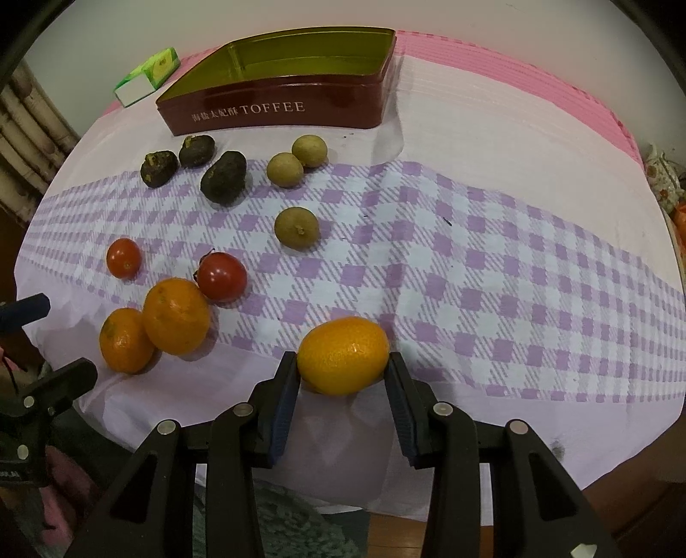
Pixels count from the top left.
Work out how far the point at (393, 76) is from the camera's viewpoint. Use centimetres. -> ~20.9cm
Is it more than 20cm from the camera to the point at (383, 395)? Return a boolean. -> False
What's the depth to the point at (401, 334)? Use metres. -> ~0.118m
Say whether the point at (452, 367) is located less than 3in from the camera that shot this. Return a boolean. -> False
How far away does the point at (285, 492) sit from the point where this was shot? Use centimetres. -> ~9.4cm
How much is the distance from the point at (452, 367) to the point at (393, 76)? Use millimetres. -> ~282mm
